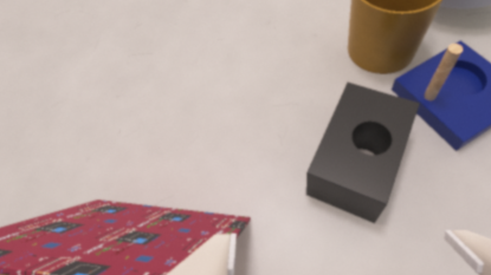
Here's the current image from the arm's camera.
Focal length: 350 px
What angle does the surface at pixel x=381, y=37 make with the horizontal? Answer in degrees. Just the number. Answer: 87
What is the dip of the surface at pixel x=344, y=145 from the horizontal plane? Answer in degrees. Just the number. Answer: 0
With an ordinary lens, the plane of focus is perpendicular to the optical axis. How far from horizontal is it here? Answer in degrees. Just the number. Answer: 30
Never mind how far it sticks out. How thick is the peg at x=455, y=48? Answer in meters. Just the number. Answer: 0.010
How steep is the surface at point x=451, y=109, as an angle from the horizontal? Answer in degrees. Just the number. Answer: 0
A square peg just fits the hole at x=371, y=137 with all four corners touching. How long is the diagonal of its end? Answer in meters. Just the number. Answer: 0.029
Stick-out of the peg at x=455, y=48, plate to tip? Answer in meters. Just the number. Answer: 0.060
